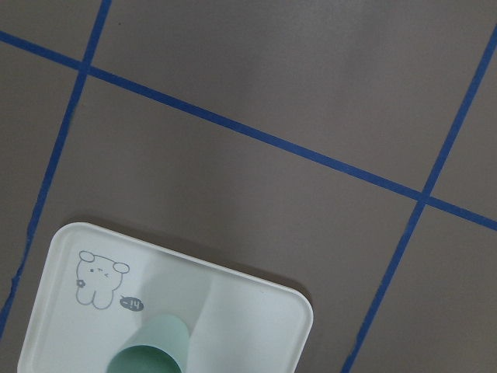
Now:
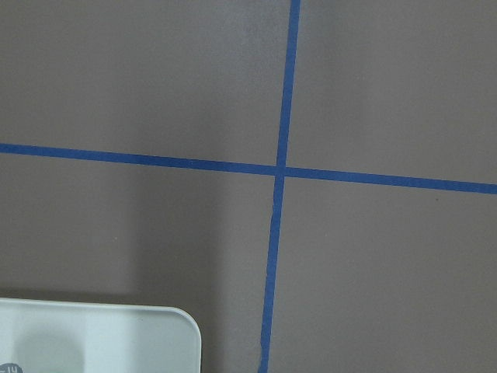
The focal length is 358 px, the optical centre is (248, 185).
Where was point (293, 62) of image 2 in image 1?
[470, 102]
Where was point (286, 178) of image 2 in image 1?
[426, 206]
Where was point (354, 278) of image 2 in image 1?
[453, 306]
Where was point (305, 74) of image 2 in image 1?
[477, 117]
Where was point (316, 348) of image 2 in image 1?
[401, 353]
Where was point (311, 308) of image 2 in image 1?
[408, 320]
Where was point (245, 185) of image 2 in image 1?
[388, 201]
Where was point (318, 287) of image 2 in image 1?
[420, 305]
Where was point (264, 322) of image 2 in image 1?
[365, 321]
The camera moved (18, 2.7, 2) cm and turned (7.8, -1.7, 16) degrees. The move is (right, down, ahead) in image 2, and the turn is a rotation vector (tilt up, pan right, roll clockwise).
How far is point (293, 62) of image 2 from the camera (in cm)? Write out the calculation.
In image 1: (470, 102)
Lens distortion: small
Corrected for the turn = (470, 102) rotated by (-7.8, 1.7, -16) degrees = (453, 92)
Shift in x = 453 − 293 = 160 px
Pixels from centre = 453 − 248 = 205 px
Depth = (focal length × move right − pixels from centre × move ahead) / shift = (358 × 18 − 205 × 2) / 160 = (6444 − 410) / 160 = 6034 / 160 = 37.7 cm
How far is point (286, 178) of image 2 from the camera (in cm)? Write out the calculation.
In image 1: (426, 206)
Lens distortion: small
Corrected for the turn = (426, 206) rotated by (-7.8, 1.7, -16) degrees = (447, 203)
Shift in x = 447 − 286 = 161 px
Pixels from centre = 447 − 248 = 199 px
Depth = (focal length × move right − pixels from centre × move ahead) / shift = (358 × 18 − 199 × 2) / 161 = (6444 − 398) / 161 = 6046 / 161 = 37.6 cm
